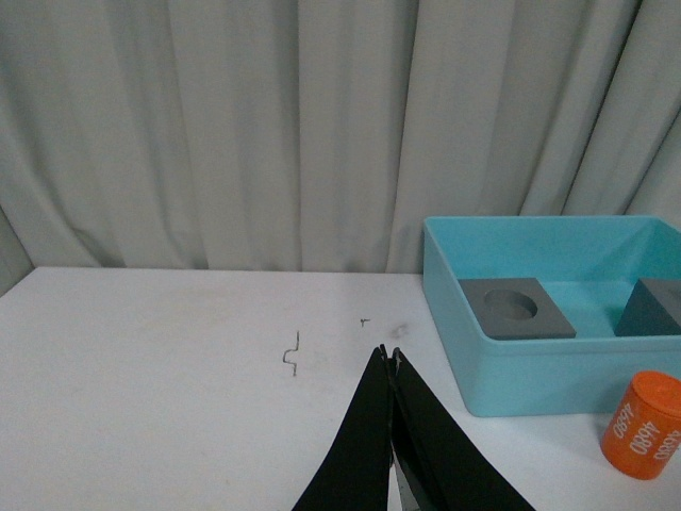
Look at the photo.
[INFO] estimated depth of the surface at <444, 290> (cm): 46
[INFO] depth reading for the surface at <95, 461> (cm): 36
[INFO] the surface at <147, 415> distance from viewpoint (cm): 40
